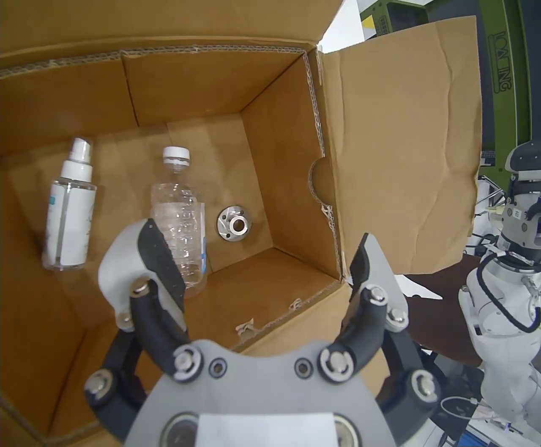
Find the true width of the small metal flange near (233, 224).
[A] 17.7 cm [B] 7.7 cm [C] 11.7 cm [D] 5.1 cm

[D]

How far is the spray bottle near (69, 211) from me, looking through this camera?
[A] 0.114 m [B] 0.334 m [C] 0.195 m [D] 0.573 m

[C]

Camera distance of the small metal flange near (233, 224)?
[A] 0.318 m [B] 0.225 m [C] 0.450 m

[A]

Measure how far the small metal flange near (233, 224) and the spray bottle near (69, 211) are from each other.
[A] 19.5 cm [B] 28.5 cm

[A]

